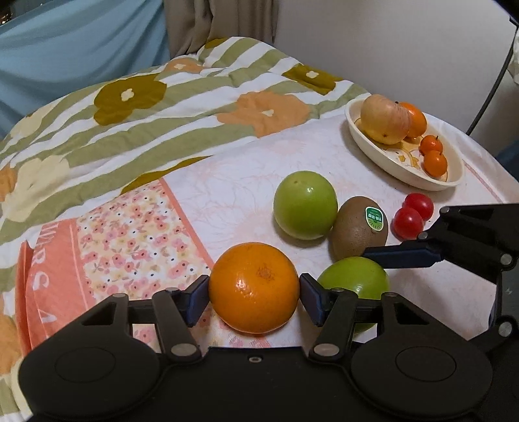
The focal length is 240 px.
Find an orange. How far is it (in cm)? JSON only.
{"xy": [253, 281], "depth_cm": 13.5}
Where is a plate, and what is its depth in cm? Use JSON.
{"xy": [392, 160], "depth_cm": 22.3}
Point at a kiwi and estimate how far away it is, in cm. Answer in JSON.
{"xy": [357, 229], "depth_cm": 16.9}
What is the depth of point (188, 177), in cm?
23.9
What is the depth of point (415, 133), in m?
0.286
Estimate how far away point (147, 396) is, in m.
0.038
